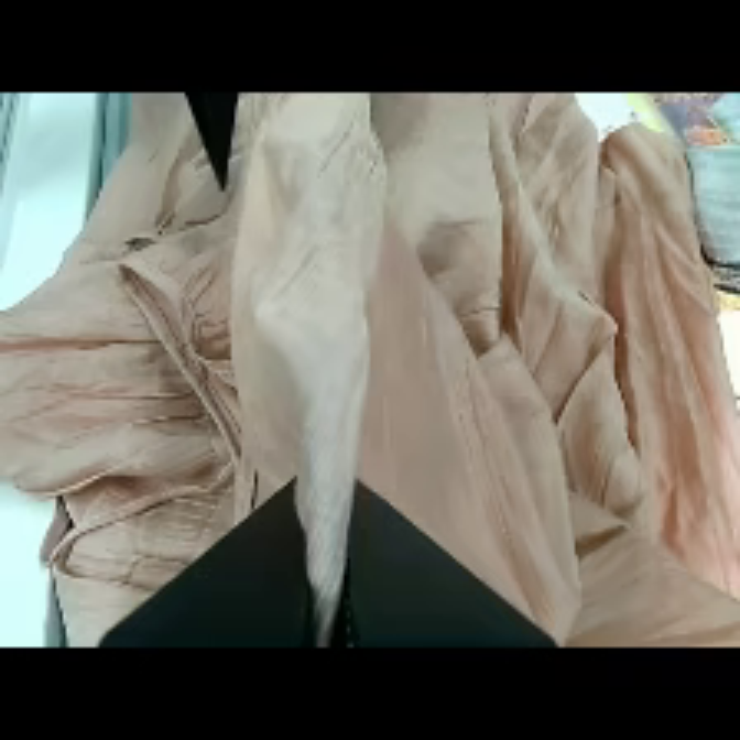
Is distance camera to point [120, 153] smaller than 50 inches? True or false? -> True.
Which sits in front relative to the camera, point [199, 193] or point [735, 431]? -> Point [735, 431].
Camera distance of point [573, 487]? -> 14.8 inches.
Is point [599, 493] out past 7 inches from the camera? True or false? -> True.
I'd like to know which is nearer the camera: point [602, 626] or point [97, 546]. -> Point [602, 626].
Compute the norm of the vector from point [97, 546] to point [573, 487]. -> 9.8 inches.
